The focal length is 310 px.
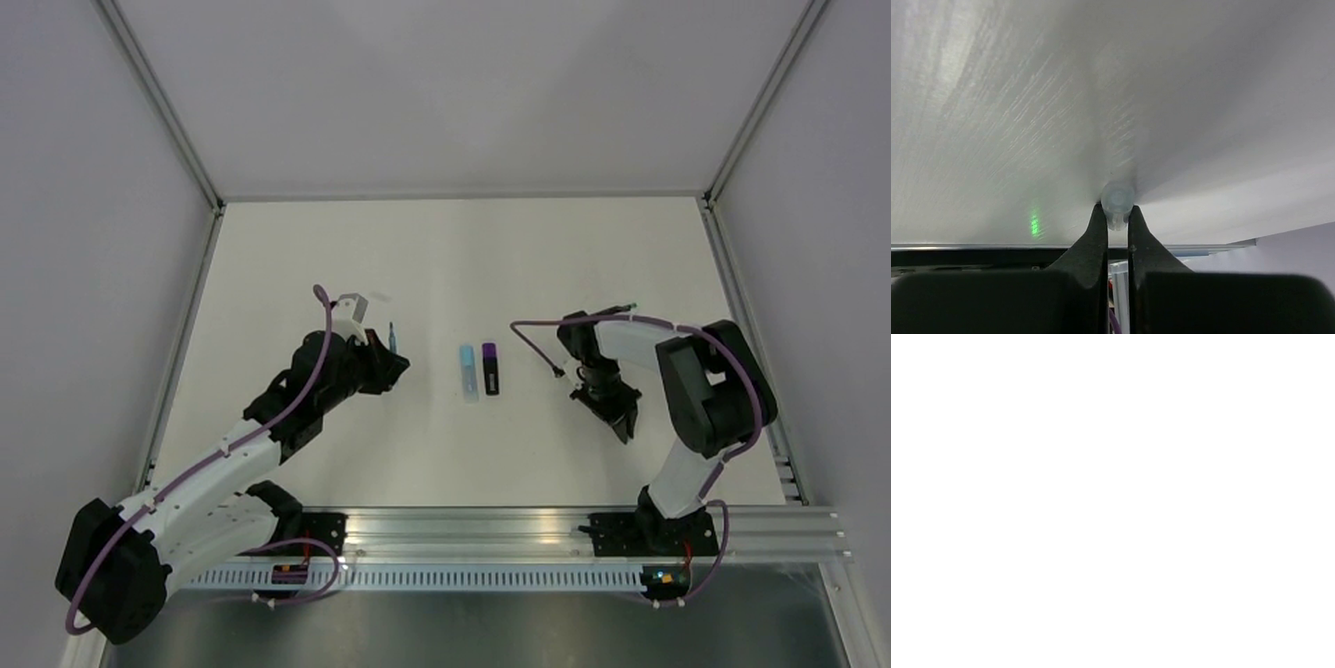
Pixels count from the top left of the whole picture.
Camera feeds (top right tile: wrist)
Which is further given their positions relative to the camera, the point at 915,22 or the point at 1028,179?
the point at 1028,179

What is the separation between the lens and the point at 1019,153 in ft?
0.295

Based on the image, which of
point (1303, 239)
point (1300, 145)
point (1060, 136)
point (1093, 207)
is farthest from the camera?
point (1303, 239)

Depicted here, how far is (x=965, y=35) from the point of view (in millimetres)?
48

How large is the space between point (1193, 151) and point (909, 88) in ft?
0.253

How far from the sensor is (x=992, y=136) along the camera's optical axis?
79mm

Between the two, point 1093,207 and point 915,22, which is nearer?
point 915,22

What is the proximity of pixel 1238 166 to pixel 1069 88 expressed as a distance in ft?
0.264

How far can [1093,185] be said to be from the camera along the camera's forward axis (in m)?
0.123

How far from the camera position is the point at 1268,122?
0.086 meters

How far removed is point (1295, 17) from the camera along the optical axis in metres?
0.051

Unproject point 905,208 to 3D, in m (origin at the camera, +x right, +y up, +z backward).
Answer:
(-0.084, -0.016, -0.127)

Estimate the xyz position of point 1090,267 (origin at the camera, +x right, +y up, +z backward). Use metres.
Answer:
(-0.006, -0.025, -0.078)

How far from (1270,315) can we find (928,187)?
111 mm

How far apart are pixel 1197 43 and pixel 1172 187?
8.9cm

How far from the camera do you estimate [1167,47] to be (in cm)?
5.5

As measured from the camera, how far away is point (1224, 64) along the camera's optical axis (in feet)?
0.199

